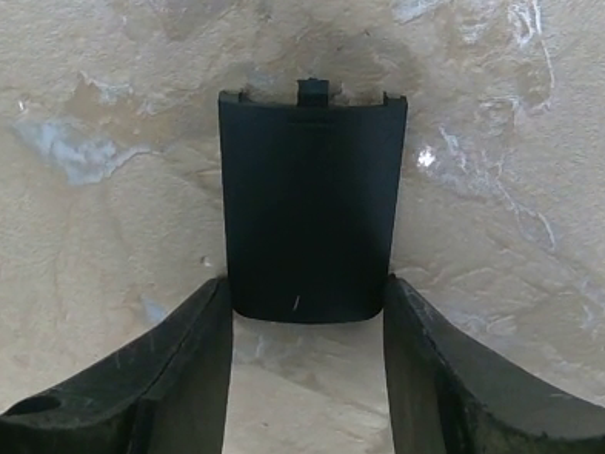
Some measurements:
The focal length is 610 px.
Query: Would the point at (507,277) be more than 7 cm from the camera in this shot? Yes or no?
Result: Yes.
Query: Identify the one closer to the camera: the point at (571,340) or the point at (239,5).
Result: point at (239,5)
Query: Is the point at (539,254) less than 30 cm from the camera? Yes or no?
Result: Yes.
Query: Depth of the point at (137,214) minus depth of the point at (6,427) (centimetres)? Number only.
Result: 9.6
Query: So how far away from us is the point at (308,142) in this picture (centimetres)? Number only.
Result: 12.5
